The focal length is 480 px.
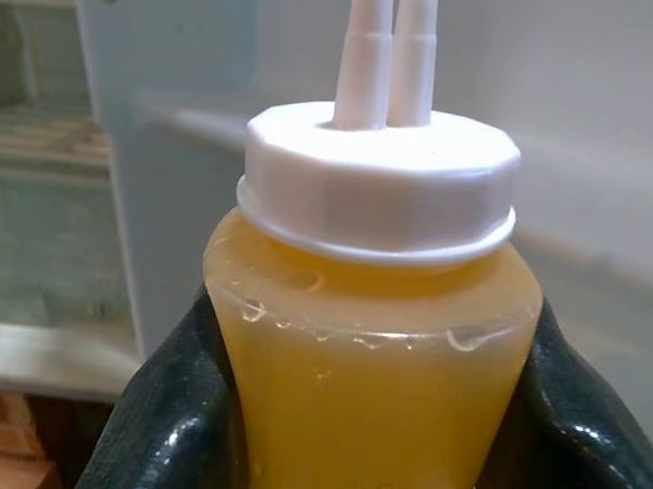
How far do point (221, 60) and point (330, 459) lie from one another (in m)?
0.232

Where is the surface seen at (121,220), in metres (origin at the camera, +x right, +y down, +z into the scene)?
(-0.116, -0.013, 0.268)

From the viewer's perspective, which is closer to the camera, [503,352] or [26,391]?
[503,352]

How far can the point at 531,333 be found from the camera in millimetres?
61

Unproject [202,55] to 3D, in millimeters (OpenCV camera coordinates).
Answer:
(-63, -96, 243)

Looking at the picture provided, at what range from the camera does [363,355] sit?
5.4 centimetres

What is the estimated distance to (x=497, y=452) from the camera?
6.5cm

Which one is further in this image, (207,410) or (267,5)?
(267,5)

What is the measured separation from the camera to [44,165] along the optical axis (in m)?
0.497

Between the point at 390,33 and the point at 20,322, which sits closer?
the point at 390,33

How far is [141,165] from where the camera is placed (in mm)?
246

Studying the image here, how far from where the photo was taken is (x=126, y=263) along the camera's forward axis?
0.283 metres

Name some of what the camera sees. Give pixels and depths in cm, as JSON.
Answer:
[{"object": "yellow squeeze bottle", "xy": [376, 364], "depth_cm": 5.4}]

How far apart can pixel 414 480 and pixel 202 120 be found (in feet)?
0.613

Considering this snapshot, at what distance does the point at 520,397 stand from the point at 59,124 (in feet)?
2.114

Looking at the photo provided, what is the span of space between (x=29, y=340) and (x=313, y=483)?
0.652 m

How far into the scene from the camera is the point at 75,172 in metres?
0.496

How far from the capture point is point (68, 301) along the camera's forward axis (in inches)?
23.50
